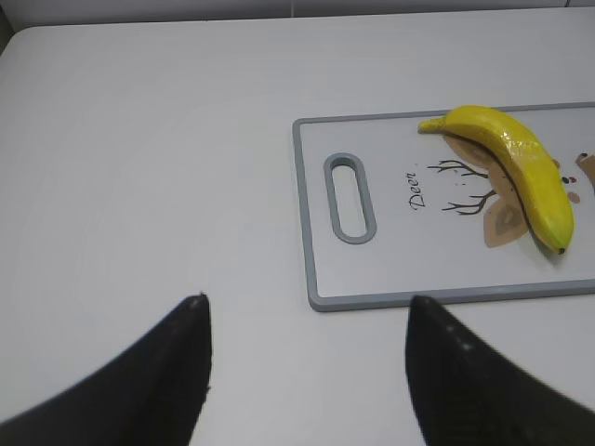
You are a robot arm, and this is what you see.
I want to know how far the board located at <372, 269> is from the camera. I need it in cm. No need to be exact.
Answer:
Roughly 39 cm.
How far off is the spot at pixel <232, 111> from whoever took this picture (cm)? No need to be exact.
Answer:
Roughly 53 cm.
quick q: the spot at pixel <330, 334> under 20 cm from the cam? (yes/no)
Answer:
No.
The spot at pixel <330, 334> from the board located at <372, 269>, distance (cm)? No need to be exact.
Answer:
Roughly 7 cm.
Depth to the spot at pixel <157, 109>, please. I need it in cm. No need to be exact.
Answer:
Roughly 53 cm.
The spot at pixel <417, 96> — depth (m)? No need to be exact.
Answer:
Roughly 0.54 m.
